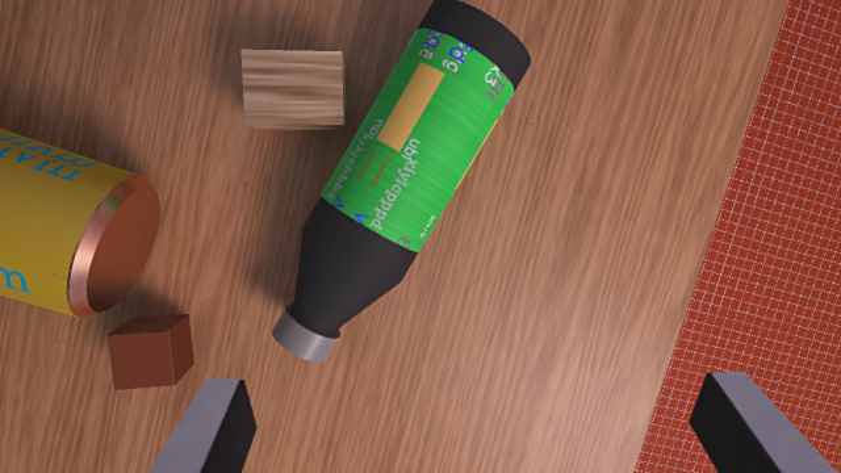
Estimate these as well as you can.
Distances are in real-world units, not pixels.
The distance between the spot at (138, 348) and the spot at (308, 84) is 0.146 metres.
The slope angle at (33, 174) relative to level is 47 deg.
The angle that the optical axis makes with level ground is 80 deg.
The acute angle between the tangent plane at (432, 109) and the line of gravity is 83 deg.
